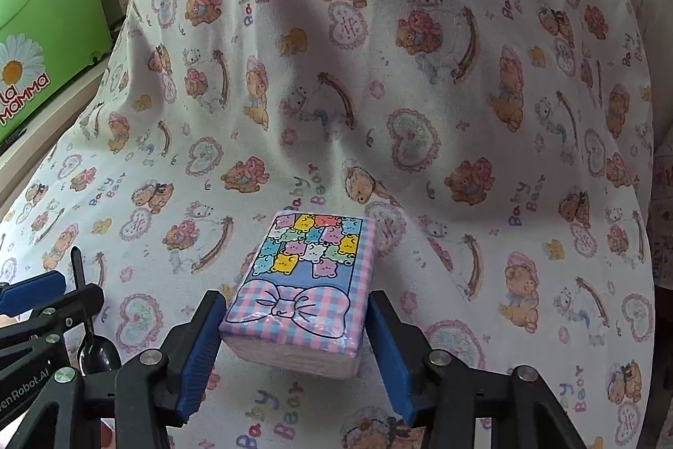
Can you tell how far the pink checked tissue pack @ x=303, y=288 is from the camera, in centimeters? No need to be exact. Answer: 11 centimeters
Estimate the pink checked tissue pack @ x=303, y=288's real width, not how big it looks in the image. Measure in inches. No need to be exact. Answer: 2 inches
